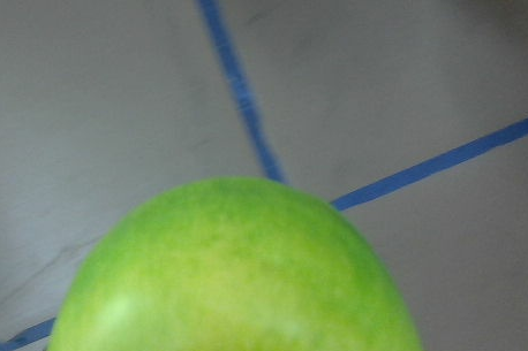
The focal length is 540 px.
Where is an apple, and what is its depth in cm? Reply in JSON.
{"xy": [232, 303], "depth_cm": 9.9}
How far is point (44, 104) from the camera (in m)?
0.291
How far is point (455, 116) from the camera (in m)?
0.312
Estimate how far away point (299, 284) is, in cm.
10.1
